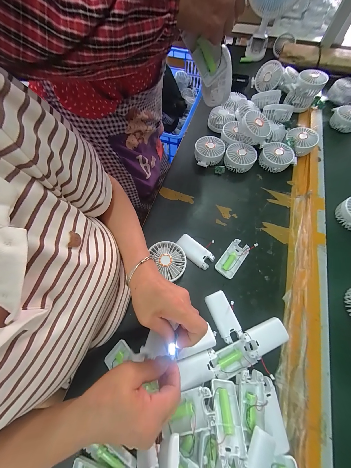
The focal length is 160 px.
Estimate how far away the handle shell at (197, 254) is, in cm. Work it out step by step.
Edge pixels: (177, 240), (209, 266)
Physical span ≈ 9.5 cm
Apparent span = √((209 − 177)² + (266 − 240)²) = 41 px
Distance = focal length × physical span / apparent span = 160 × 9.5 / 41 = 37.1 cm
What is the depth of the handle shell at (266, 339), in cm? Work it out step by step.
Edge pixels: (251, 339), (281, 322)
Physical span ≈ 6.7 cm
Apparent span = √((281 − 251)² + (339 − 322)²) = 34 px
Distance = focal length × physical span / apparent span = 160 × 6.7 / 34 = 31.5 cm
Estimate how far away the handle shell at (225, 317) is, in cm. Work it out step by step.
Edge pixels: (208, 295), (232, 342)
Physical span ≈ 10.9 cm
Apparent span = √((232 − 208)² + (342 − 295)²) = 53 px
Distance = focal length × physical span / apparent span = 160 × 10.9 / 53 = 32.9 cm
